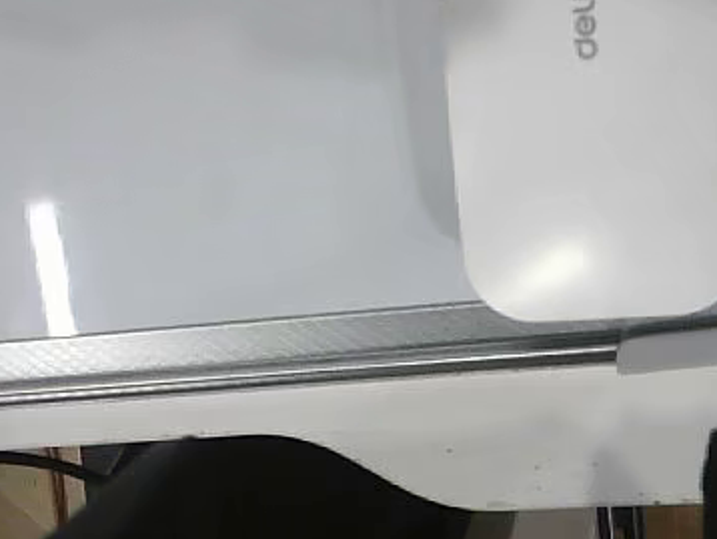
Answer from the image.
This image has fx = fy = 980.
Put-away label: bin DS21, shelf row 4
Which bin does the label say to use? Bin DS21
Camera-to-surface at (713, 15) range in centimeters? 19.4 centimetres.
camera to the eraser seen at (601, 103) distance pls
Report lengths in centimeters. 20.2 centimetres.
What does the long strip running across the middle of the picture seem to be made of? Silvery metal, perhaps aluminium
For this photo, is the surface at (343, 7) or the surface at (171, 461) closer to the camera? The surface at (171, 461).
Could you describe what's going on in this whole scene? This is a close view of a glossy, pale surface with a bright streak of reflected light and a silvery edging strip along its lower side. A white object with rounded corners and partly visible grey lettering is at the upper right. Below the edging is a white band, with a dark curved shape at the bottom.
the depth at the surface at (389, 385) in centimeters? 26.9 centimetres.
